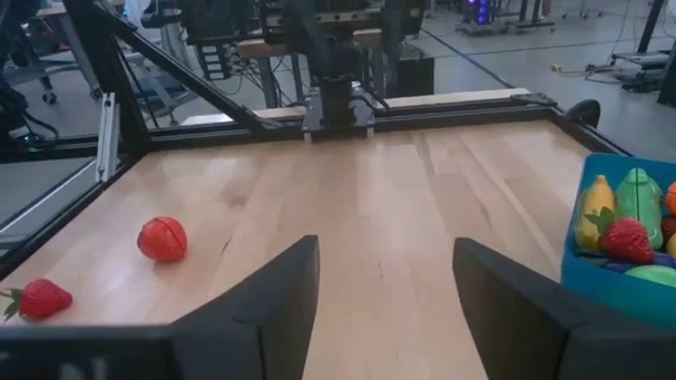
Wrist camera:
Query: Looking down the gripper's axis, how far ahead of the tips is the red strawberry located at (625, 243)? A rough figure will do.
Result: About 15 cm
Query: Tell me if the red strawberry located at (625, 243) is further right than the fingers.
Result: Yes
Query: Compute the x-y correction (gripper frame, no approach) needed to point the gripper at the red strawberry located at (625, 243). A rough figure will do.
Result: 20 cm right / 7 cm down
